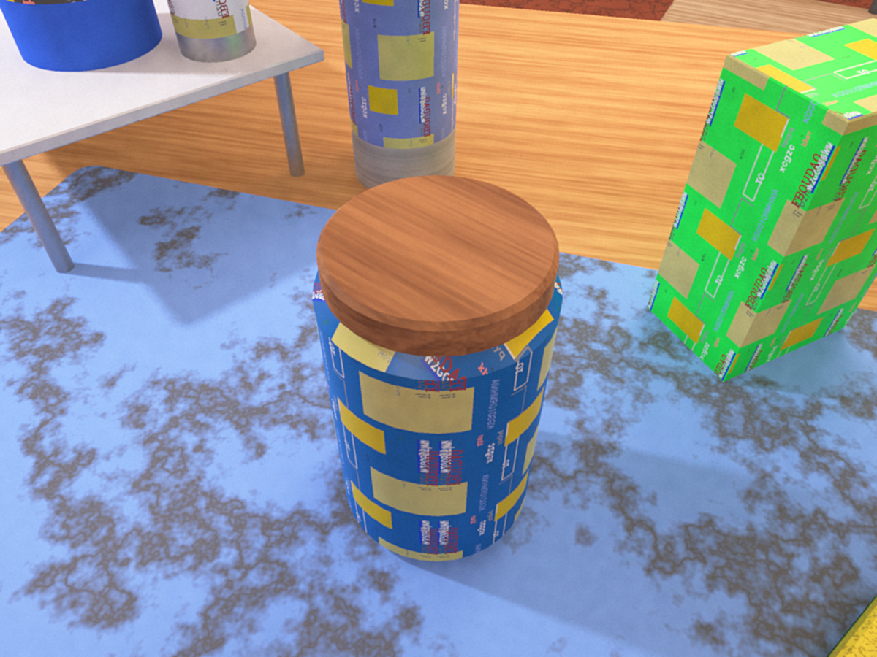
### Please give distance of the jar near (436,357) from the box near (777,203). (in inches)
~7.5 in

### Judging by depth only, is the box near (777,203) nearer to the viewer than the jar near (436,357)? (yes/no)
no

### What's the distance to point (805,265) from the camera position, in inches?
~12.8 in

### Where along the depth axis is point (327,366), counting from the camera, in inches?
~9.4 in

